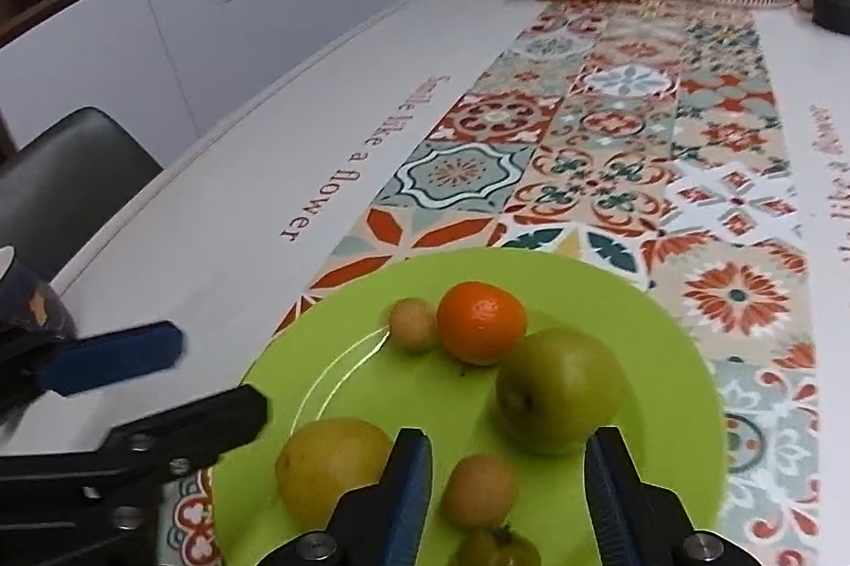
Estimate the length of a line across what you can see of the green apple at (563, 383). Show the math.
Real span ~ 5.4 cm
Opposite edges: (507, 440), (603, 344)
Span in the image = sqrt((603 - 507)**2 + (440 - 344)**2) = 136 px
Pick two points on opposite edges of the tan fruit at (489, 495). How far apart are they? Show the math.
Real span ~ 2.5 cm
Opposite edges: (447, 482), (513, 503)
Span in the image = sqrt((513 - 447)**2 + (503 - 482)**2) = 69 px
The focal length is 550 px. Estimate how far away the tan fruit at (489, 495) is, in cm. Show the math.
Distance from the camera = focal length * real span / span in the image = 550 * 2.5 / 69 = 19.9 cm
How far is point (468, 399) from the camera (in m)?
0.247
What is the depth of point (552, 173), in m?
0.383
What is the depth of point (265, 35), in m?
1.136
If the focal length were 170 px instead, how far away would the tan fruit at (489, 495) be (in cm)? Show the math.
Distance from the camera = focal length * real span / span in the image = 170 * 2.5 / 69 = 6.2 cm
